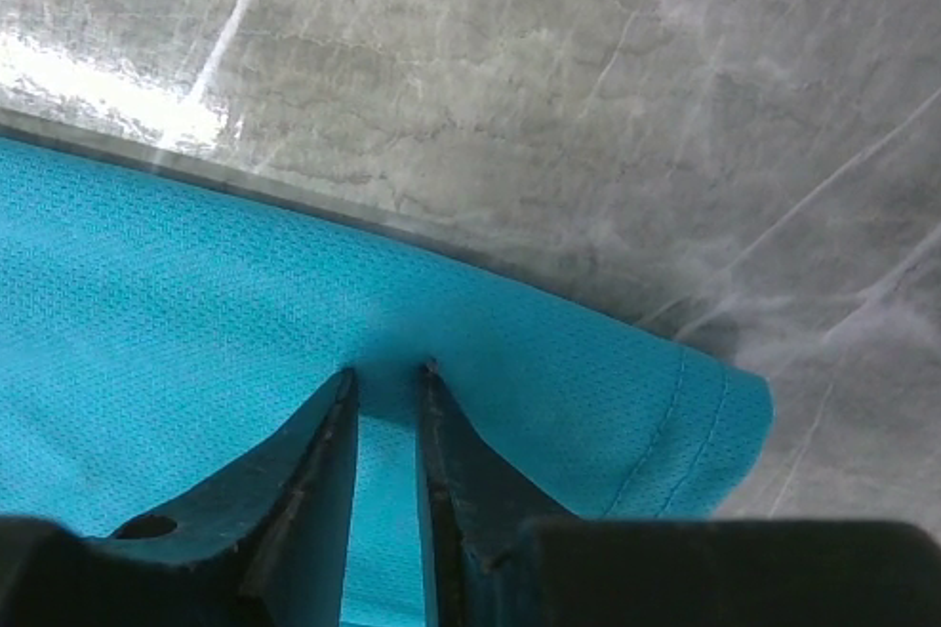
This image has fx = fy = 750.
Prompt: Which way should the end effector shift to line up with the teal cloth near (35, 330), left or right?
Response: Left!

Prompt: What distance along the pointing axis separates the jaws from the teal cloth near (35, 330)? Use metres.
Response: 0.006 metres along the approach axis.

